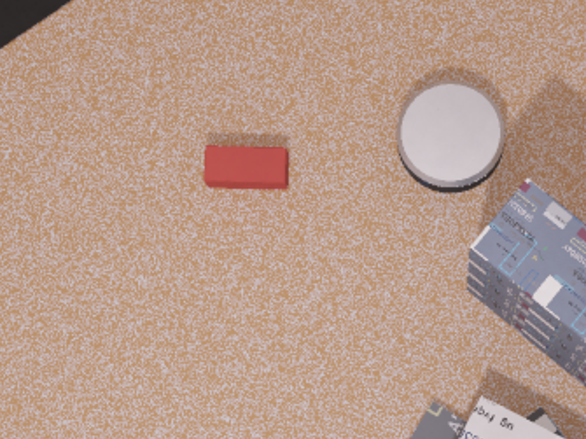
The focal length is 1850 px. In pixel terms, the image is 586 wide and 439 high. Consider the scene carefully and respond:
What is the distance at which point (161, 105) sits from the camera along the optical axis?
58.86 inches

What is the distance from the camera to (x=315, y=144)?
1479 mm

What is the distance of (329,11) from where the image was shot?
1.497 metres

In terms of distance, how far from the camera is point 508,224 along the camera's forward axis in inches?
48.76

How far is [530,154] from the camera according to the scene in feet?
4.801

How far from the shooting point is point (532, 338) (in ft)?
4.618

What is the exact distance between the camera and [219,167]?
1450 mm

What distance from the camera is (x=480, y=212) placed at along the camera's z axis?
145.9 centimetres
